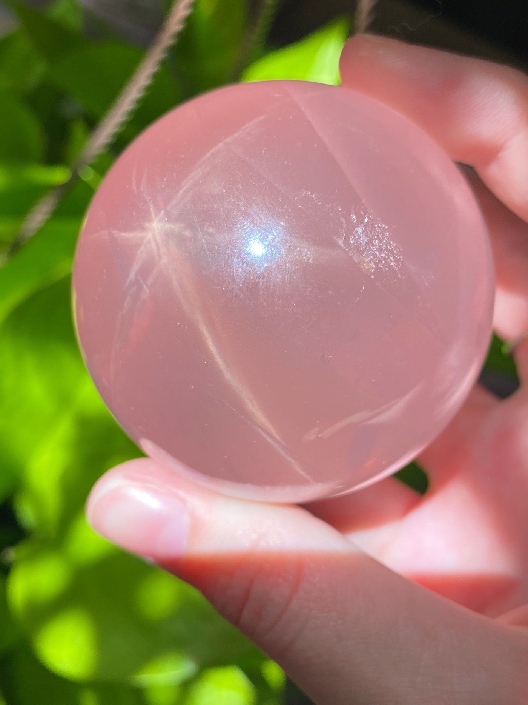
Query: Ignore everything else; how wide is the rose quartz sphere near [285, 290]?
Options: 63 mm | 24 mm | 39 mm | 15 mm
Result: 63 mm
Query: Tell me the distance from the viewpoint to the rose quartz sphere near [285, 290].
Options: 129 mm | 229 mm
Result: 129 mm
